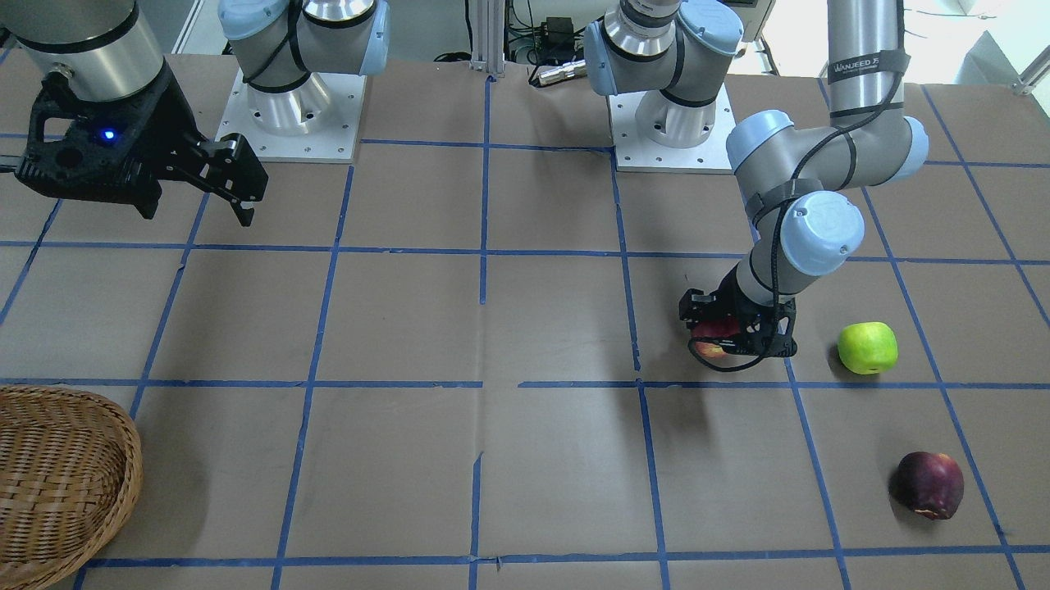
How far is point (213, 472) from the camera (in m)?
0.772
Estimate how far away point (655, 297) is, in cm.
94.3
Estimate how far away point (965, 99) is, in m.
1.227
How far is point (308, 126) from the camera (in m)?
1.065
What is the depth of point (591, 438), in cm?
82.1
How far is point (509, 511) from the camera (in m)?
0.764
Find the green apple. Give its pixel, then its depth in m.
(863, 347), 0.841 m
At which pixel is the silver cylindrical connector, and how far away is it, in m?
(572, 70), 1.173 m
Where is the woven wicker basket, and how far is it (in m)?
(71, 461), 0.753 m
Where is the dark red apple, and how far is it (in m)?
(930, 484), 0.747 m
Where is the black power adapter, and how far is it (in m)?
(558, 34), 2.229 m
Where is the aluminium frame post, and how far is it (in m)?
(487, 15), 1.087 m
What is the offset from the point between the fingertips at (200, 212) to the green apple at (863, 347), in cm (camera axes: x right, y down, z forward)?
81.4, 15.6, 28.3
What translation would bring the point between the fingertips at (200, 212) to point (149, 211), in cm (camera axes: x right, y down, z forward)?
-4.4, 0.1, -0.9
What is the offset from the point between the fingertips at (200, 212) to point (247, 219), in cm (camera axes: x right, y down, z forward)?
5.0, 0.8, -0.8
